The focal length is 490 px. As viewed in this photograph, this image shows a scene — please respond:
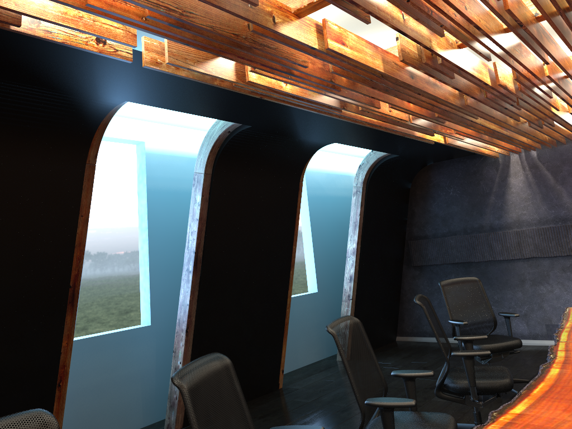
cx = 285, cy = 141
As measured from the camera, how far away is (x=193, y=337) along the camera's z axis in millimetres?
5320

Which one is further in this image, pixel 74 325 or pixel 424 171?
pixel 424 171

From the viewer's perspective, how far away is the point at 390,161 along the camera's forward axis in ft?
25.9

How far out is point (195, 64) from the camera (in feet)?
10.5

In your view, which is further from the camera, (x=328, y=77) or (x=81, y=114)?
(x=81, y=114)

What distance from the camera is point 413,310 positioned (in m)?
8.79

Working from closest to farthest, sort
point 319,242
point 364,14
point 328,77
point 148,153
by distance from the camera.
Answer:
point 364,14 → point 328,77 → point 148,153 → point 319,242

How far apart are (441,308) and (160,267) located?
199 inches

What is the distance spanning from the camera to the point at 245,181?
229 inches

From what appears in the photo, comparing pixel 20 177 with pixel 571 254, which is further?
pixel 571 254

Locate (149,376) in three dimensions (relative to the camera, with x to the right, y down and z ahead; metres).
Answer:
(-1.56, 2.70, 5.62)

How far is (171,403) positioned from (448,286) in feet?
11.1

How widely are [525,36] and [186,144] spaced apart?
4686mm

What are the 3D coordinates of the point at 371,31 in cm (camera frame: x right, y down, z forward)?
(76, -98, 439)

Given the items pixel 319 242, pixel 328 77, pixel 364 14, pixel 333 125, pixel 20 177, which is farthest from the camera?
pixel 319 242

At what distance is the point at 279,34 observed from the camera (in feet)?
9.23

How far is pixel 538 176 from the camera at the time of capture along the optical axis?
7.73 metres

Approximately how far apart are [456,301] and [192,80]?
13.4ft

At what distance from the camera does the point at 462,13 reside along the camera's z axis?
9.14 feet

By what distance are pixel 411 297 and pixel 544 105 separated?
4987mm

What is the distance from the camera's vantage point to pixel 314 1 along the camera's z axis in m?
2.83

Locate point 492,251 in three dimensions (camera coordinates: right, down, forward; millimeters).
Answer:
(3388, 1811, 8018)

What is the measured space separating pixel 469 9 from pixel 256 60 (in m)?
1.32
